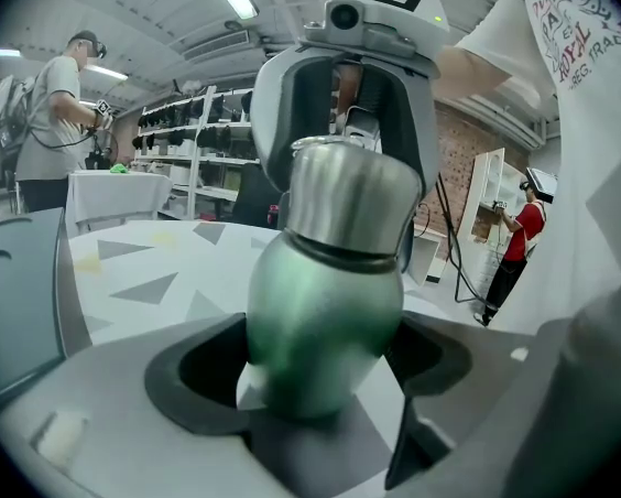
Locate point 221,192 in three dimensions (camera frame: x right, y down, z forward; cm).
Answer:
(-110.8, -68.8, 184.9)

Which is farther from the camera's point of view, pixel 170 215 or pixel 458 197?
pixel 170 215

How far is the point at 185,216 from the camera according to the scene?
204.0 centimetres

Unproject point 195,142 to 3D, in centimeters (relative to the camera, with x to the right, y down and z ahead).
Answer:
(-151.3, -134.2, 164.7)

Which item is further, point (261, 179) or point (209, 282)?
point (261, 179)

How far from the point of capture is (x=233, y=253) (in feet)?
0.82

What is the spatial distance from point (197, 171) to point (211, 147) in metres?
0.37

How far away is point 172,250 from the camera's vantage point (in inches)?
8.23

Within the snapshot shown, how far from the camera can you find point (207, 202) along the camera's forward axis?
215.1cm

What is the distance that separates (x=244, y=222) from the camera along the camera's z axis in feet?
5.01

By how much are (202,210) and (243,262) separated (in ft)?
8.36

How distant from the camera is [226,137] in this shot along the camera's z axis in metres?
1.57

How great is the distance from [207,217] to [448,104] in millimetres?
3841

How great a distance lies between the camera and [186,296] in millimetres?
142

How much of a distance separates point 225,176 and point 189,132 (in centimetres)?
81.5

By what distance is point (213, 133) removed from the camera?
156.7cm

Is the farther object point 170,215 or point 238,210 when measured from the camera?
point 170,215
